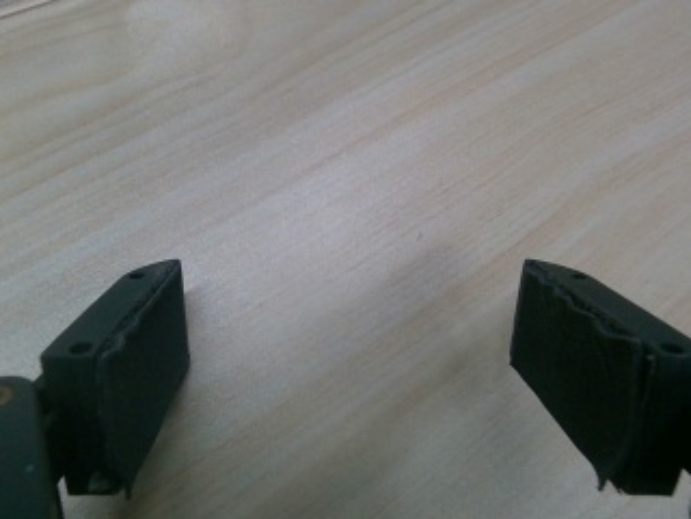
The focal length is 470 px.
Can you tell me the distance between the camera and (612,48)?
16.7 cm

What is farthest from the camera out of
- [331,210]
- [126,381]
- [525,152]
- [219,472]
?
[525,152]

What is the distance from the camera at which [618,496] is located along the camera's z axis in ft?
0.361

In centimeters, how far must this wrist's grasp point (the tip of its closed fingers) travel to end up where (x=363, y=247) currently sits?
1.4

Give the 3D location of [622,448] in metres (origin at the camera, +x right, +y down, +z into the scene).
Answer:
(0.039, 0.027, 0.070)

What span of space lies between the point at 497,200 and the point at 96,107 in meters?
0.111

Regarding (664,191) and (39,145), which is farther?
(664,191)

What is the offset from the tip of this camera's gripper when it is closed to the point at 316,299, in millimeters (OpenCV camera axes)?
(-7, 2, 0)

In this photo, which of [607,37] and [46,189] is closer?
[46,189]

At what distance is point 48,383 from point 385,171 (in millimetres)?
96

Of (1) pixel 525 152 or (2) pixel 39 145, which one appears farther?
(1) pixel 525 152

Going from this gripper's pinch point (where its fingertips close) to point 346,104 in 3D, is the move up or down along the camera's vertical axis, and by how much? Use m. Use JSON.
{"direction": "up", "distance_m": 0.052}

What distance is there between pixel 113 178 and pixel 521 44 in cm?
13.4

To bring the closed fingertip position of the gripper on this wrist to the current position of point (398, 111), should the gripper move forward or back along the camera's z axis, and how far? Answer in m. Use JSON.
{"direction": "forward", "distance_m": 0.024}

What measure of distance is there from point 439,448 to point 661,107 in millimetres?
135

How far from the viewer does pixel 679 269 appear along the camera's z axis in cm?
14.1

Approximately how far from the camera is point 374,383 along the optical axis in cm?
11.1

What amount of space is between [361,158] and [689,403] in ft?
0.293

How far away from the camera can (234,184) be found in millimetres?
119

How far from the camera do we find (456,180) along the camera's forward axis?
0.135 m

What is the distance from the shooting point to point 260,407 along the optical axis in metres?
0.103

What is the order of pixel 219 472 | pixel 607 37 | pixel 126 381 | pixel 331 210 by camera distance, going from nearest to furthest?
pixel 126 381, pixel 219 472, pixel 331 210, pixel 607 37

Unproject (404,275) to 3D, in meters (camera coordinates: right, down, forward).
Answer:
(0.015, 0.004, 0.121)

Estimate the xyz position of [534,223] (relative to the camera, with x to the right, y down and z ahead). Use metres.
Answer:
(0.052, -0.010, 0.136)

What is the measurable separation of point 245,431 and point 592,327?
0.231 feet

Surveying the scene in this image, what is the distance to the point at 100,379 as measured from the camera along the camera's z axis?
0.059 metres

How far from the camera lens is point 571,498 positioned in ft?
0.369
